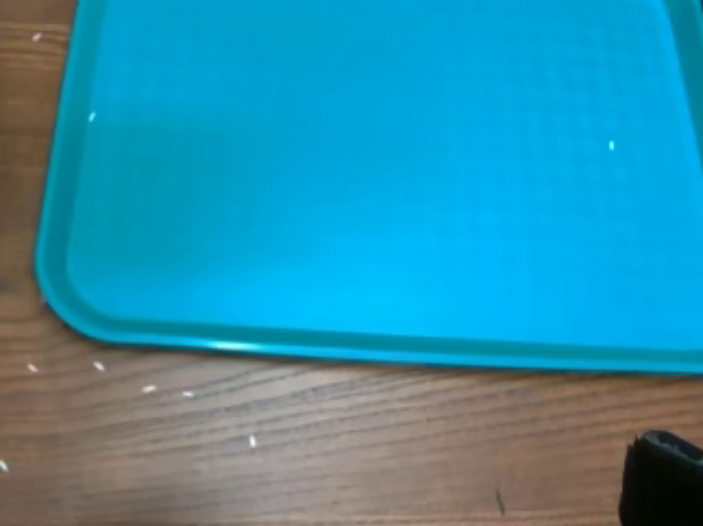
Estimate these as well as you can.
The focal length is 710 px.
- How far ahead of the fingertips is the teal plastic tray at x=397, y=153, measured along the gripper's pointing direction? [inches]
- Approximately 12.7 in.
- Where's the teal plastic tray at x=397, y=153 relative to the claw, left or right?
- Going by the photo, right.
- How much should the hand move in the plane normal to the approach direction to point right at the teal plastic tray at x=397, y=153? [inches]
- You'd move 2.5 in right and 3.3 in down.
